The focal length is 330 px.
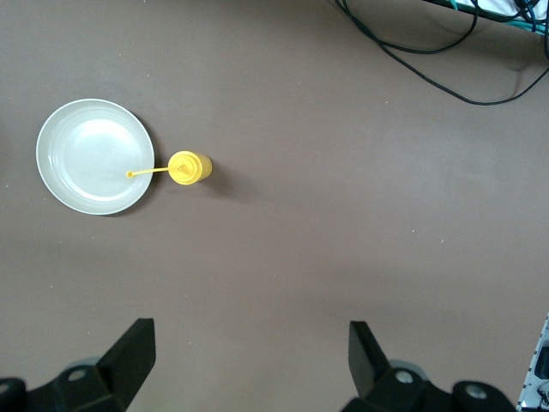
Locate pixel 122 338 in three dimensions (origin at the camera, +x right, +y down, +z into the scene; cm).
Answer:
(-6.1, 5.2, 13.0)

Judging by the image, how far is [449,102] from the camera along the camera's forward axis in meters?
0.619

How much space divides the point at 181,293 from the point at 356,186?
390mm

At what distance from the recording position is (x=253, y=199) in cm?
61.8

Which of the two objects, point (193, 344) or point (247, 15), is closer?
point (247, 15)

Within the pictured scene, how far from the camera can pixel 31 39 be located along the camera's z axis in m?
0.562

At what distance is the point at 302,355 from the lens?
0.663 meters

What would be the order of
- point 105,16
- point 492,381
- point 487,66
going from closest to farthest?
point 105,16 → point 487,66 → point 492,381

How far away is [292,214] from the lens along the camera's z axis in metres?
0.626

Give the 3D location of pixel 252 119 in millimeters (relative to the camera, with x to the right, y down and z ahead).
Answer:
(-43, -158, 600)

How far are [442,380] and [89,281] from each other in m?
0.736

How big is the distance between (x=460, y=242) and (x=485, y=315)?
0.550ft

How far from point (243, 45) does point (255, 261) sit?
1.290 feet

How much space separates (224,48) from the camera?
583mm

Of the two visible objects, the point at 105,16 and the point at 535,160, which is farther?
the point at 535,160

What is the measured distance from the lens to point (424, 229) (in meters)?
0.647

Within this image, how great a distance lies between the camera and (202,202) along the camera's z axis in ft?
2.010

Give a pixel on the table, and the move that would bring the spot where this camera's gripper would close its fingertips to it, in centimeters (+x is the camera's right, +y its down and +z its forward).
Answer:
(250, 365), offset (-4.2, 25.5, 49.5)
